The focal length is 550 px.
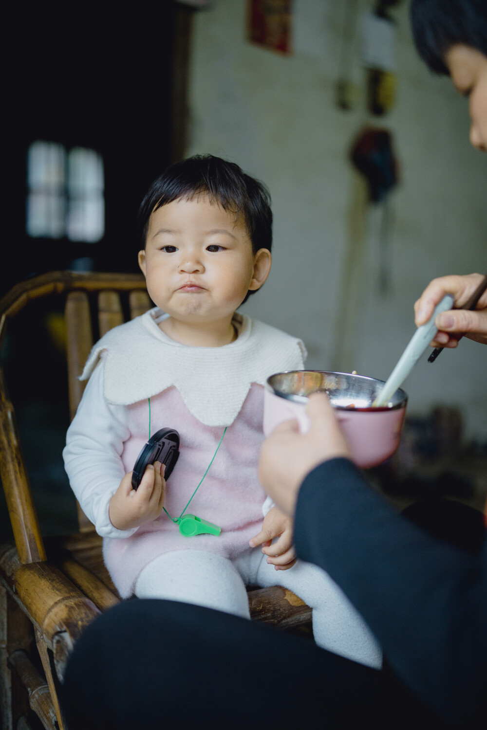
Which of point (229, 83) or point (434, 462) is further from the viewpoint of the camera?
point (434, 462)

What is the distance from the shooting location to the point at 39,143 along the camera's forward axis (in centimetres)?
445

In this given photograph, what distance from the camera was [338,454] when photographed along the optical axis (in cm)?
48

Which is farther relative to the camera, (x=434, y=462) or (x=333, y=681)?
(x=434, y=462)

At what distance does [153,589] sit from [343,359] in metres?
2.09

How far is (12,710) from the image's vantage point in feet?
3.15

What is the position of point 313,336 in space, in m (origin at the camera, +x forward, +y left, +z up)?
(2.55, -0.32, 0.13)

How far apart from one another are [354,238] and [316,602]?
2.10 meters

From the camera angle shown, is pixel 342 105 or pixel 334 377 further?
pixel 342 105

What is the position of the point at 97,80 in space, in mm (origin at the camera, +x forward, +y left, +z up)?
(3068, 811, 1577)

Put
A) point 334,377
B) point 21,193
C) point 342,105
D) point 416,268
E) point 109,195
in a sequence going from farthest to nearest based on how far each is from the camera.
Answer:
point 21,193 > point 109,195 > point 416,268 > point 342,105 > point 334,377

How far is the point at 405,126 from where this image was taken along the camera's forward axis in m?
2.70

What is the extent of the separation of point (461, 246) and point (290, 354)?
250 cm

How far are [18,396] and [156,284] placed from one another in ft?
11.4

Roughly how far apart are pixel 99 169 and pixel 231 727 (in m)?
4.79

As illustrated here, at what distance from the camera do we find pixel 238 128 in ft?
6.88

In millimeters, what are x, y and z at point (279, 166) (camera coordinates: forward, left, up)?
(2268, -149, 815)

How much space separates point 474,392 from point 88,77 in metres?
2.88

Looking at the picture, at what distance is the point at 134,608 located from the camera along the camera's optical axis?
549 millimetres

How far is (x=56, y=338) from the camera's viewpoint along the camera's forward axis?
4.37 m

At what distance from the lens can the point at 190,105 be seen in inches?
77.6

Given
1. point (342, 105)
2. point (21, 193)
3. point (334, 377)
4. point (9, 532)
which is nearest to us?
point (334, 377)

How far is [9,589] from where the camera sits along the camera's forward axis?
0.87 meters
